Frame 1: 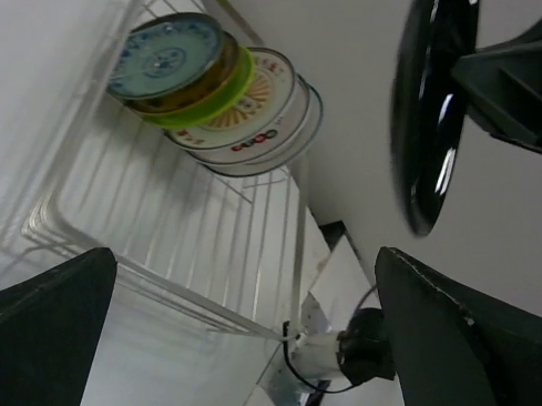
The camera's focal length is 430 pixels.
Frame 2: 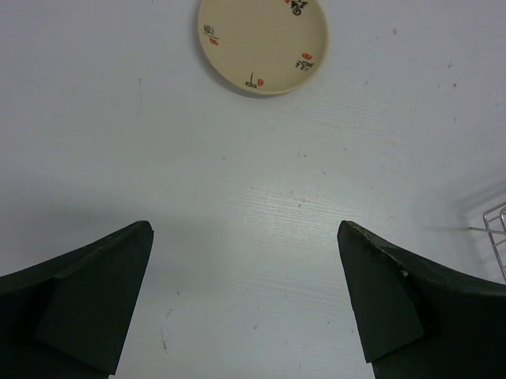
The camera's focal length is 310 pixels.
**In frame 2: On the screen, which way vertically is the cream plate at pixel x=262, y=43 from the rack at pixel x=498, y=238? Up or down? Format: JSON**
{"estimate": "up"}

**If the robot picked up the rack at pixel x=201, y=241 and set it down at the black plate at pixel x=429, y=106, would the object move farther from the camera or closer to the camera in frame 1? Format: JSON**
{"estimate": "closer"}

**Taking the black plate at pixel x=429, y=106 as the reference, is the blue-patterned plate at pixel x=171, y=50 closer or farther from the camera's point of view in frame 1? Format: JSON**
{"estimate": "farther"}

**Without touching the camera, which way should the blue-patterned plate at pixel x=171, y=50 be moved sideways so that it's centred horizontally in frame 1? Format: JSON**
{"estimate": "right"}

